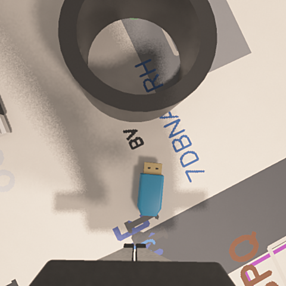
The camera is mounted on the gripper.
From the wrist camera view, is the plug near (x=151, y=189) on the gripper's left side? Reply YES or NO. NO.
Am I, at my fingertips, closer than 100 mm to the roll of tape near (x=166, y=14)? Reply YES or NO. NO.
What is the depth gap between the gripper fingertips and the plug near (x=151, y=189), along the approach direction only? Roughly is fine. 33 mm.
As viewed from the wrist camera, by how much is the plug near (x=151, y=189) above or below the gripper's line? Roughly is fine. 33 mm up.
